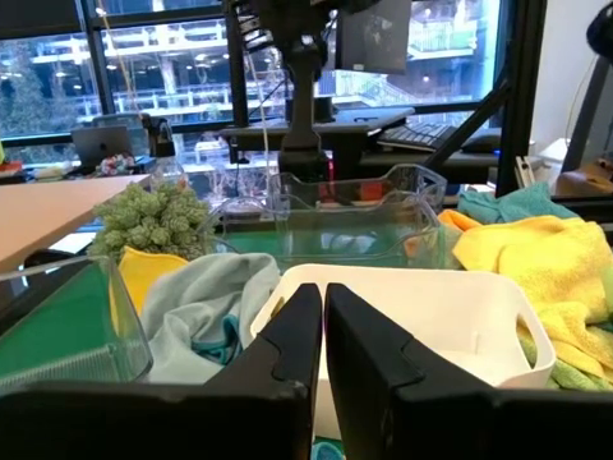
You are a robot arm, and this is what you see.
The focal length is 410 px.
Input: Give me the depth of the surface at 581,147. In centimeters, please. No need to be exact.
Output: approx. 137 centimeters
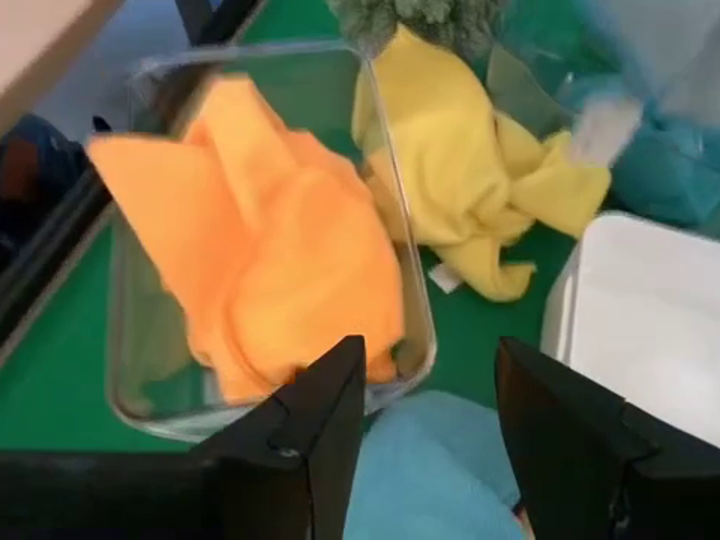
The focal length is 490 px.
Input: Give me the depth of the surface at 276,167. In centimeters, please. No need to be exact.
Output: approx. 24 centimeters
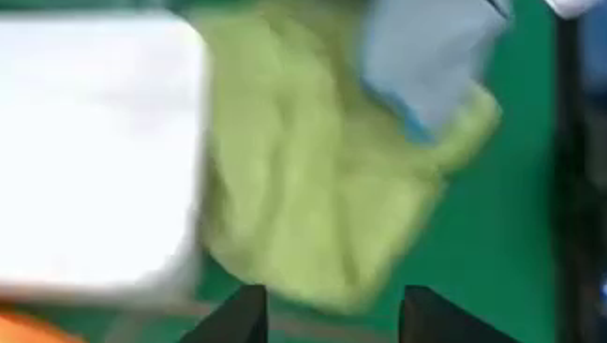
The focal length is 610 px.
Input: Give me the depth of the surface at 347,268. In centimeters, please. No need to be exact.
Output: approx. 31 centimeters
